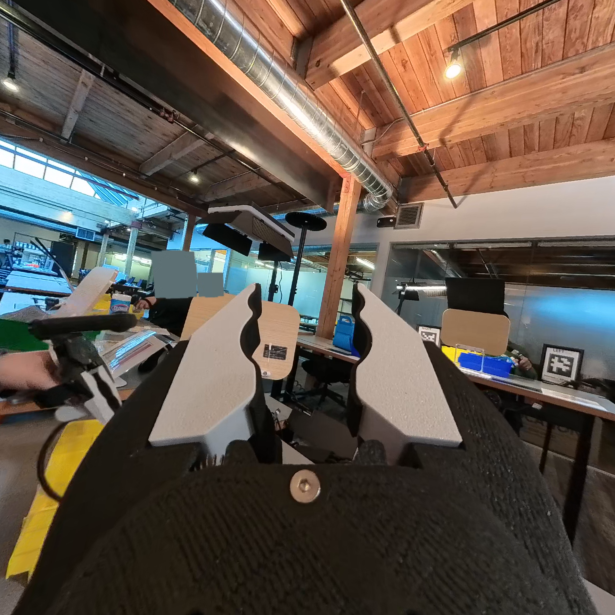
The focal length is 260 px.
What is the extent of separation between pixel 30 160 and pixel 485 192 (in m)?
7.755

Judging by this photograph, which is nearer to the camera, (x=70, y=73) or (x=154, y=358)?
(x=154, y=358)

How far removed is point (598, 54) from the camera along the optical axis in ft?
6.444

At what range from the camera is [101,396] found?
39.4cm

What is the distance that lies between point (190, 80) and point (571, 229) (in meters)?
4.063

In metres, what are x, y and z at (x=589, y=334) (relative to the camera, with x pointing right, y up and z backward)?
(3.020, -0.287, -2.766)

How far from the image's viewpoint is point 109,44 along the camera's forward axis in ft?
5.212

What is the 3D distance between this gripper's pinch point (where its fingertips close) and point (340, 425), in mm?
710

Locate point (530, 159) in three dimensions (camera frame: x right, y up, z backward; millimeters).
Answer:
(2716, 1800, -3141)

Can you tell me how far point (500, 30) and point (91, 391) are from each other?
3.284 meters

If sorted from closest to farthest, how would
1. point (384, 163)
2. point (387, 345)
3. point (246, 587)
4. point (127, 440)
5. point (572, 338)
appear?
point (246, 587), point (127, 440), point (387, 345), point (572, 338), point (384, 163)

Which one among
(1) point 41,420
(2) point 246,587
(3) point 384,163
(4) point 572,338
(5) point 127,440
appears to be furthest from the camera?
(3) point 384,163

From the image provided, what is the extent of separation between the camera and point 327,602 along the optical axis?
0.038 metres

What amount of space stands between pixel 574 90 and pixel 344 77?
1922 millimetres

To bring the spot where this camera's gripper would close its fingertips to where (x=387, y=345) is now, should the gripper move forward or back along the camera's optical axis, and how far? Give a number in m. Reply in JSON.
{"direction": "back", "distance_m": 0.063}

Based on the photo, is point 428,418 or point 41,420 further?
point 41,420

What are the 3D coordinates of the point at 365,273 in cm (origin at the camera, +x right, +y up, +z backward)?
(112.5, 66.2, -496.4)

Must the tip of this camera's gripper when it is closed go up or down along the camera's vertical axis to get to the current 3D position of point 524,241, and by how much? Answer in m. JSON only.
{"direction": "up", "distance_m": 0.814}

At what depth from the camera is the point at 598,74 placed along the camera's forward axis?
1961mm

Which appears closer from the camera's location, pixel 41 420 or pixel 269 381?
pixel 41 420

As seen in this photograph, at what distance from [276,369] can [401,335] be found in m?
0.716

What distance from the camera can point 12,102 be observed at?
399.0 centimetres

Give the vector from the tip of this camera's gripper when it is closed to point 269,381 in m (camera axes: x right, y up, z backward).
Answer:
(-0.481, -0.947, -3.094)

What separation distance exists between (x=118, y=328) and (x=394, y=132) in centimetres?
362.8

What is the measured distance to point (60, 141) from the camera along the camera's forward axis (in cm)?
449.2

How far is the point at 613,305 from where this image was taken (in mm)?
2679

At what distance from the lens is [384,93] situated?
2700 millimetres
